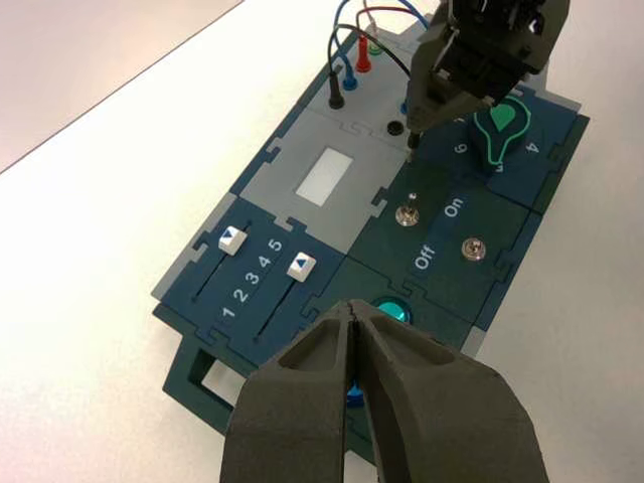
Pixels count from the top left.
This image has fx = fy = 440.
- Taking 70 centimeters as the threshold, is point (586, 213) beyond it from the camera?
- No
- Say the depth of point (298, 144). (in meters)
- Estimated at 0.359 meters.
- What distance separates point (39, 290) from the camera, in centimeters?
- It's about 40.6 centimeters away.
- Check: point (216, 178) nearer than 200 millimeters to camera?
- No
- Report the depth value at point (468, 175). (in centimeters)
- Somewhere near 33.4 centimeters.
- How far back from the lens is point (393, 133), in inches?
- Depth: 13.9 inches.
